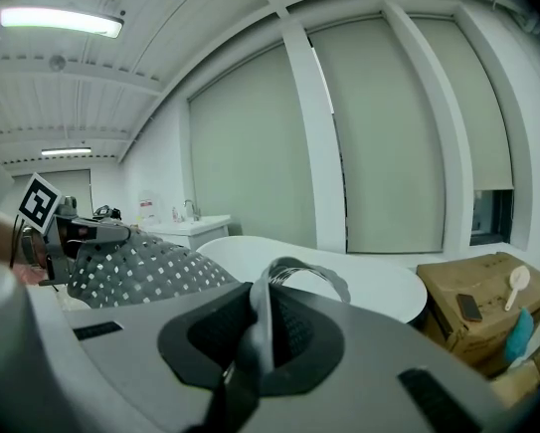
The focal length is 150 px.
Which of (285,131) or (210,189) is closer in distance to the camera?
(285,131)

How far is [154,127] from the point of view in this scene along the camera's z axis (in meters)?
1.943

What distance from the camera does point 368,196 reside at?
1001 mm

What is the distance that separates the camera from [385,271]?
0.715 metres

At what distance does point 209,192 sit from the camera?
5.632 ft

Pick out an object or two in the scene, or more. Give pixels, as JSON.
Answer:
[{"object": "sheet", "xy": [141, 267]}]

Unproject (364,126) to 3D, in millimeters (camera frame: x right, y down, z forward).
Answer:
(705, -647, 907)

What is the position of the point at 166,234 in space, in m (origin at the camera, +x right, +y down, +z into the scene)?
(-0.945, 0.173, 1.197)

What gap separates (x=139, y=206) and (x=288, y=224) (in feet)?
7.907

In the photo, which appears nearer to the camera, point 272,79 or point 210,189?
point 272,79

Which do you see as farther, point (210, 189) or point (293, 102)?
point (210, 189)

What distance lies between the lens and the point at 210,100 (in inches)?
58.63

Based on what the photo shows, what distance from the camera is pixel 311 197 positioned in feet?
3.886

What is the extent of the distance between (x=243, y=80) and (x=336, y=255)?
6.199ft

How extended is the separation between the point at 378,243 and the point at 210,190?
69.83 inches

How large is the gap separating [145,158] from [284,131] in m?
2.745

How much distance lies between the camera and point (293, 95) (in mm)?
1070

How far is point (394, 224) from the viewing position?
941 millimetres
